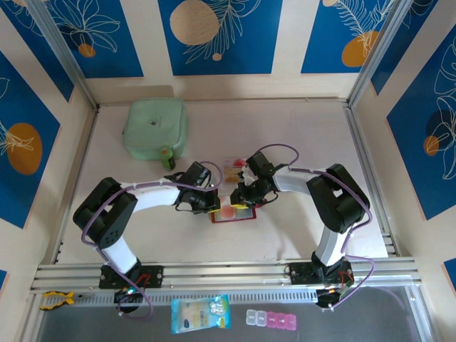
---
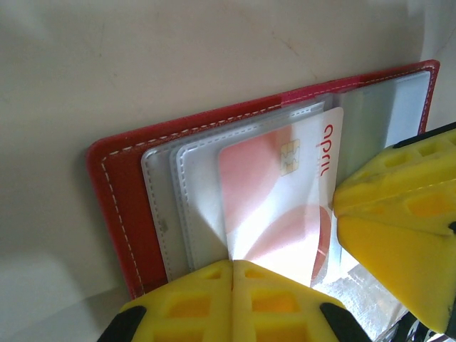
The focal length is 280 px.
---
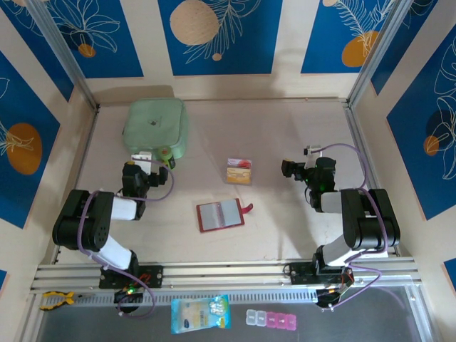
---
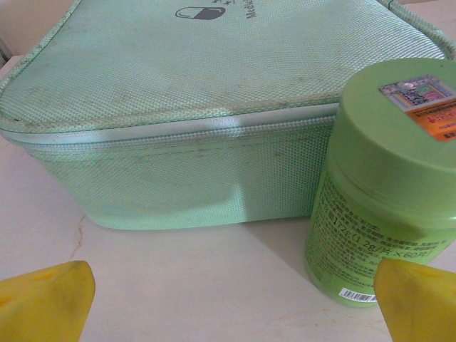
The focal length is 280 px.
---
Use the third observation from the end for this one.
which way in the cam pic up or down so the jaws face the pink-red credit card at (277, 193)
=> up
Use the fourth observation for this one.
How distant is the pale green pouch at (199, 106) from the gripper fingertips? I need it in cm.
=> approx. 6.4 cm
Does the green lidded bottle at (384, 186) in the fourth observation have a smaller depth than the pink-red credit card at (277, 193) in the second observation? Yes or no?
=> yes
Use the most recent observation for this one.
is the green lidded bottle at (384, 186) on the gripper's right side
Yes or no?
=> yes
